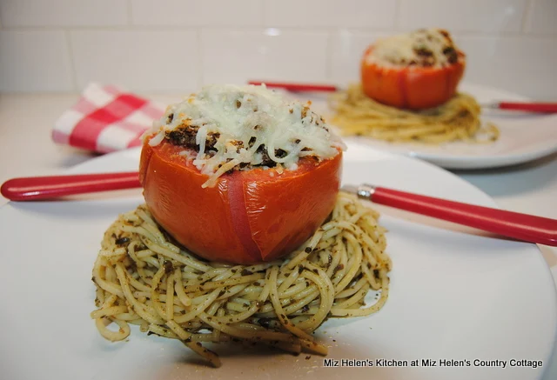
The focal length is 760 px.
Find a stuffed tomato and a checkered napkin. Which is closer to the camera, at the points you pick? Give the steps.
Stuffed tomato: at (240, 173), depth ~ 32.3 cm
Checkered napkin: at (105, 120), depth ~ 53.0 cm
Compare the depths: 32.3 < 53.0
Closer: stuffed tomato
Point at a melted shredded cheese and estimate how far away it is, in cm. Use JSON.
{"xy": [247, 129], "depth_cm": 32.3}
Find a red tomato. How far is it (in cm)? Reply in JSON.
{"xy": [238, 205], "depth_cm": 32.4}
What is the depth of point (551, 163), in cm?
51.6
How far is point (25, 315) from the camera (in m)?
0.318
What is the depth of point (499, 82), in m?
0.699
